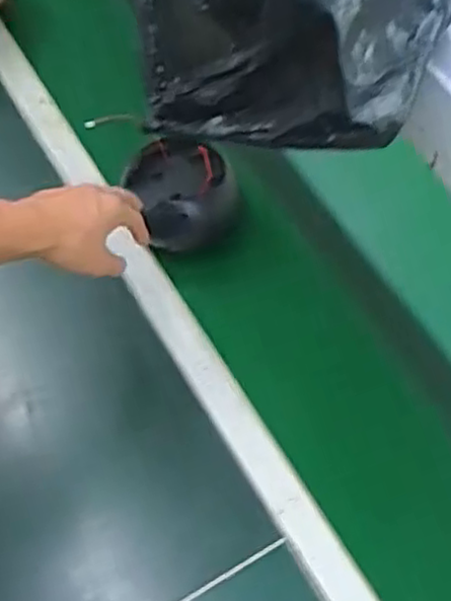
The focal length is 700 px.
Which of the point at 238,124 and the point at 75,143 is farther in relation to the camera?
the point at 75,143

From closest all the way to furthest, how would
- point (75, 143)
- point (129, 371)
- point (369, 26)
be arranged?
1. point (369, 26)
2. point (129, 371)
3. point (75, 143)

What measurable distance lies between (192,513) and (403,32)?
52.0 cm

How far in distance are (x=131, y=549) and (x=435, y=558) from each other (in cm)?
35.7

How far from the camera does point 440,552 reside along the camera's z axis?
76.8cm

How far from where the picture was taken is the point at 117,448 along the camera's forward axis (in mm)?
712

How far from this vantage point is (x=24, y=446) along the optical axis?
0.714 metres

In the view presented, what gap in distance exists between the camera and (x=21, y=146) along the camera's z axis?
0.956 m

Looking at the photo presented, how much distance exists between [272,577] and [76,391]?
0.270 meters

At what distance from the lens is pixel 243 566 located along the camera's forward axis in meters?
0.630

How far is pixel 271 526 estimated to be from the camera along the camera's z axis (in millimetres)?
651

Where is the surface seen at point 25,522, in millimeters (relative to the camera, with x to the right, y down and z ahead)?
(-189, 214, 685)

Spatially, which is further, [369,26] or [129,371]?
[129,371]

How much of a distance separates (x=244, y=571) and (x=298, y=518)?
0.245ft

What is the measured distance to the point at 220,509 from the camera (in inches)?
26.23

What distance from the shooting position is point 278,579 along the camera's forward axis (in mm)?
619

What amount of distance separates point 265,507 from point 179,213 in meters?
0.317

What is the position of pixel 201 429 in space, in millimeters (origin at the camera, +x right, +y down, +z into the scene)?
(-24, 131, 708)

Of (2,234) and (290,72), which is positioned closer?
(290,72)

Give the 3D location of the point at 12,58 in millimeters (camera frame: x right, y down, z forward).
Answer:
(-263, -301, 964)

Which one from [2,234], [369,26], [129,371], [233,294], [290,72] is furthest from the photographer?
[233,294]

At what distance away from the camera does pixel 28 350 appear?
0.729m

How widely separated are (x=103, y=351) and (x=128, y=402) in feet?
0.190
